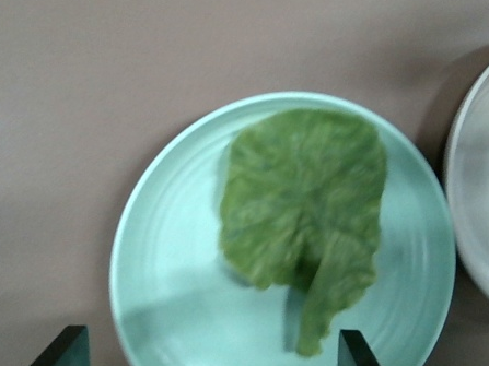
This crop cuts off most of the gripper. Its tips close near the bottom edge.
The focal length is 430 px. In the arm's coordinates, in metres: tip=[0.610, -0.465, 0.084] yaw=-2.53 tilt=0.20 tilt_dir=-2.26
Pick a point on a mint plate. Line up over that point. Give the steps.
Mint plate: at (173, 284)
Spot straight below the gripper: (196, 294)
Offset right in the picture ≈ -0.013 m
Offset up in the picture ≈ 0.006 m
Picture right, in the arm's axes = (cos(yaw), sin(yaw)) = (cos(-2.53), sin(-2.53)) = (-0.819, -0.574)
Picture up, in the arm's axes = (-sin(yaw), cos(yaw)) = (0.574, -0.819)
Move = offset right × picture right + offset up × picture up = -0.013 × (-0.819, -0.574) + 0.006 × (0.574, -0.819) = (0.014, 0.003) m
New position = tip + move = (0.610, -0.465) + (0.014, 0.003) = (0.624, -0.462) m
Length of the move = √(0.014² + 0.003²) = 0.014 m
Lined up before the move (within 0.02 m)? 0.014 < 0.02, so yes
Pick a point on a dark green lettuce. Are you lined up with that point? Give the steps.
Dark green lettuce: at (303, 207)
Spot straight below the gripper: (196, 294)
Offset right in the picture ≈ 0.064 m
Offset up in the picture ≈ 0.048 m
Picture right, in the arm's axes = (cos(yaw), sin(yaw)) = (cos(-2.53), sin(-2.53)) = (-0.819, -0.574)
Picture up, in the arm's axes = (-sin(yaw), cos(yaw)) = (0.574, -0.819)
Move = offset right × picture right + offset up × picture up = 0.064 × (-0.819, -0.574) + 0.048 × (0.574, -0.819) = (-0.025, -0.076) m
New position = tip + move = (0.610, -0.465) + (-0.025, -0.076) = (0.585, -0.541) m
Length of the move = √((-0.025)² + (-0.076)²) = 0.080 m
Lined up (within 0.02 m)? 0.080 ≥ 0.02, so no
